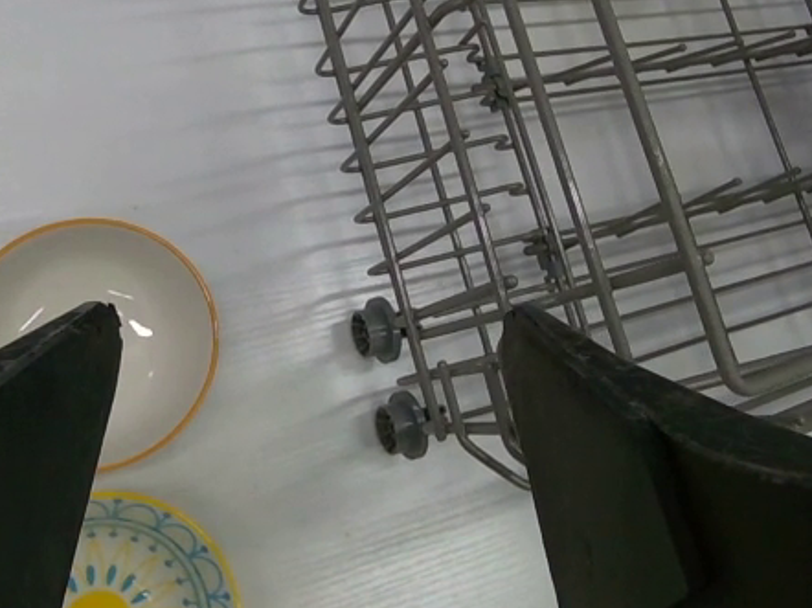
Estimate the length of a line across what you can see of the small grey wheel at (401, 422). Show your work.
True size ≈ 3.2 cm
Opposite edges: (401, 392), (401, 454)
Apparent size = 454 - 392 = 62 px
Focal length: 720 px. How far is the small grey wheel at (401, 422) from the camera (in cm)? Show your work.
Distance from the camera = focal length * true size / apparent size = 720 * 3.2 / 62 = 37.2 cm
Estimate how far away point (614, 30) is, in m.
0.20
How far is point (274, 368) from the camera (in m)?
0.39
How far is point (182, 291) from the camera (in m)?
0.36
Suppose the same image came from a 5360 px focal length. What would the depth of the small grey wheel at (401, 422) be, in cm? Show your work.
Distance from the camera = focal length * true size / apparent size = 5360 * 3.2 / 62 = 276.6 cm
